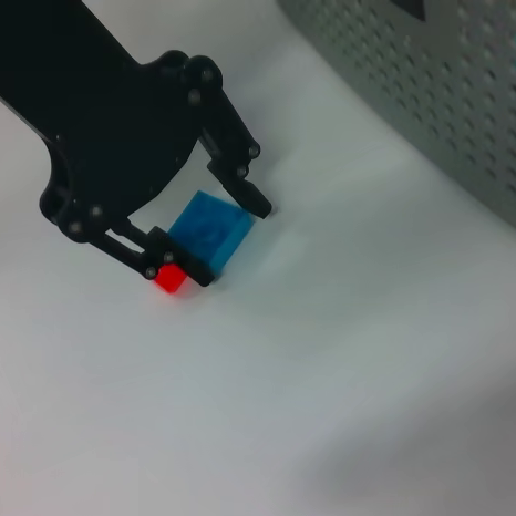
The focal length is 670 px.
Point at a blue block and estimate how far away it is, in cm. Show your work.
Position in the image: (212, 227)
Opposite edges: (193, 253), (227, 203)
Size in the image = √((227 - 193)² + (253 - 203)²) = 60 px
Actual size ≈ 3.0 cm
Distance = focal length × actual size / size in the image = 670 × 3.0 / 60 = 33.5 cm
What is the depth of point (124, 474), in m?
0.289
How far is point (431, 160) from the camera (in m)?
0.297
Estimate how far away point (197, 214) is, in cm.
32.8
